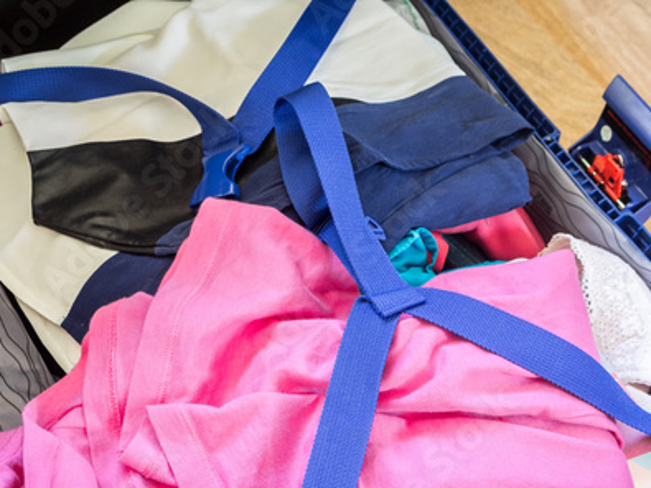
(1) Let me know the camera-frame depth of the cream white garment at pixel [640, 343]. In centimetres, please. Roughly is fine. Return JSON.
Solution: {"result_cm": 71}
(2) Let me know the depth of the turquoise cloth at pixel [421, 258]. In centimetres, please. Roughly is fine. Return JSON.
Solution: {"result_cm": 73}
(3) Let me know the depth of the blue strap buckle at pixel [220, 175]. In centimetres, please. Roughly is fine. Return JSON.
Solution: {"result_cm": 74}
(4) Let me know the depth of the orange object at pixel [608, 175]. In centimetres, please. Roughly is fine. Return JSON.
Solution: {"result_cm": 77}
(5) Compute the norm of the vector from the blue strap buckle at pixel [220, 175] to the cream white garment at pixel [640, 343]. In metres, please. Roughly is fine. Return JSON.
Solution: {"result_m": 0.27}
